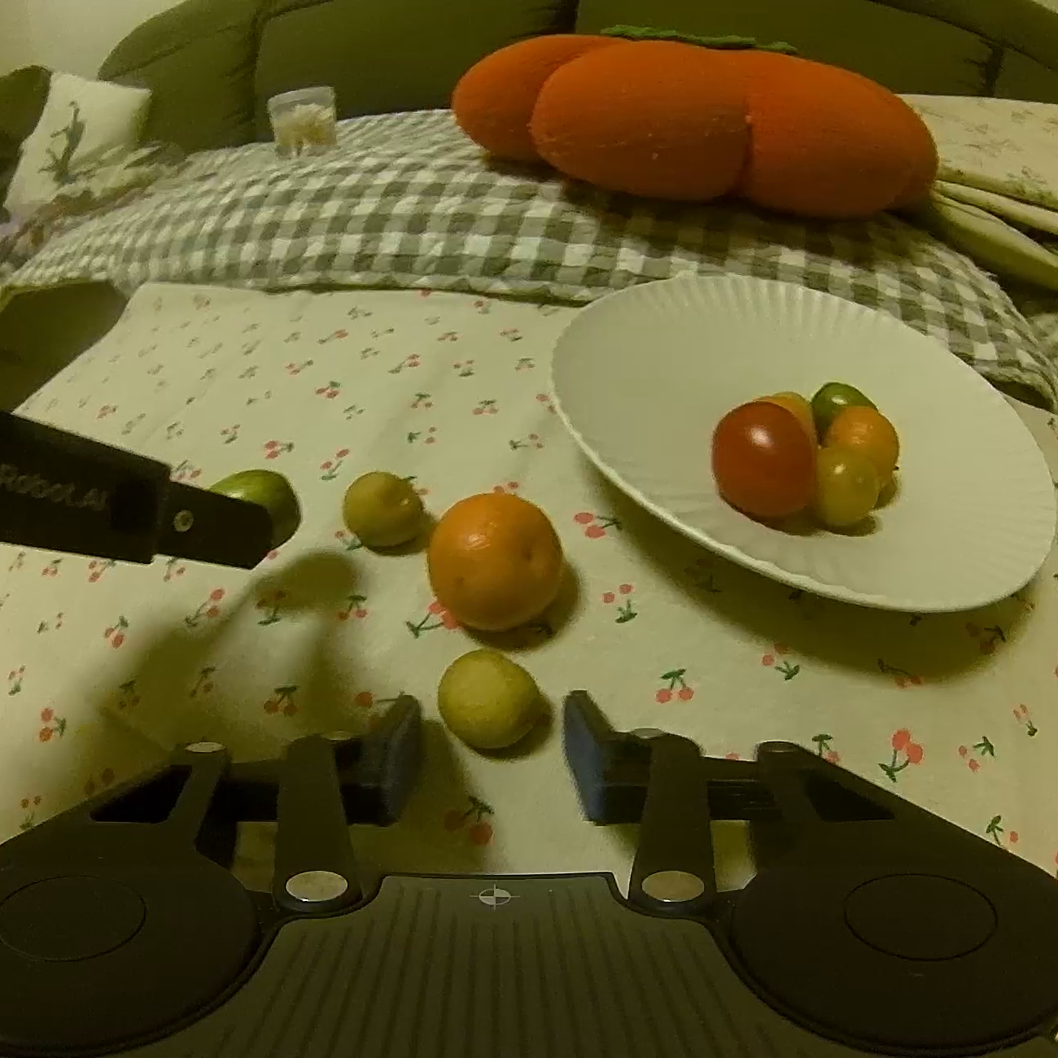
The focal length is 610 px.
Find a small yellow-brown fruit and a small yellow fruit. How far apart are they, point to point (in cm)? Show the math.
Small yellow-brown fruit: at (382, 509), depth ≈ 20.1 cm
Small yellow fruit: at (488, 698), depth ≈ 14.1 cm
Difference across the image ≈ 6.2 cm
Depth difference = 20.1 - 14.1 = 6.0 cm
Distance = sqrt(difference across the image^2 + depth difference^2) = sqrt(6.2^2 + 6.0^2) = 8.6 cm
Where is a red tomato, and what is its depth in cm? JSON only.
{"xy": [765, 461], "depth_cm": 17.1}
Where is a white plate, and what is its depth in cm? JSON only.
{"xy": [659, 359], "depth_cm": 24.8}
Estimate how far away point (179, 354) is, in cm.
34.7
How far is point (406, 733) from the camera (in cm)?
11.3
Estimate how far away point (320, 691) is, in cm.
17.6
